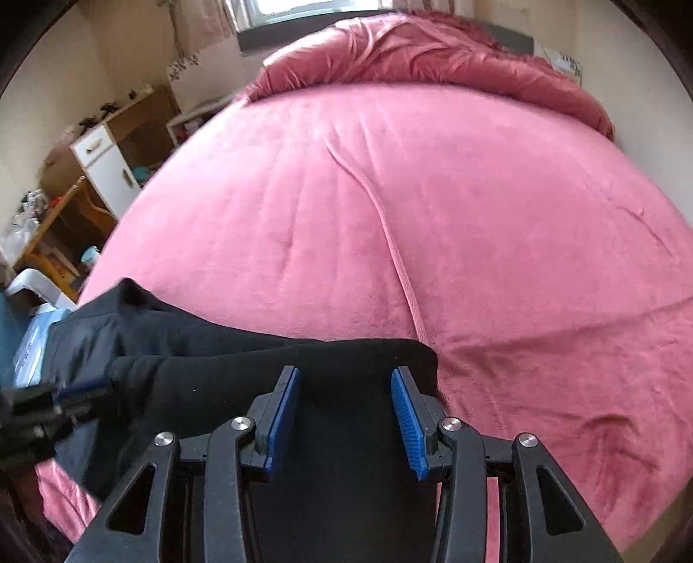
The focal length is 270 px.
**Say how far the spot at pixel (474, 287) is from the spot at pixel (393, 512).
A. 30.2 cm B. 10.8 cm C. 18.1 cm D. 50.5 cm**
C. 18.1 cm

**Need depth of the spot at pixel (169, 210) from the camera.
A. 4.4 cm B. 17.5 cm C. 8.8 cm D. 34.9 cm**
D. 34.9 cm

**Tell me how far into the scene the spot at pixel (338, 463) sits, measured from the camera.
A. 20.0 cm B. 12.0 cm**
B. 12.0 cm

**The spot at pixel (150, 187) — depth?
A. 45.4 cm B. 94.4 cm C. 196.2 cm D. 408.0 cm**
A. 45.4 cm

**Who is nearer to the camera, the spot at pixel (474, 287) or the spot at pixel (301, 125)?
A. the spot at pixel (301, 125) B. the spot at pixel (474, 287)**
B. the spot at pixel (474, 287)

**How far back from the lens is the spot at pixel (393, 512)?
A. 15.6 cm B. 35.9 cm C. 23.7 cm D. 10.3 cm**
D. 10.3 cm

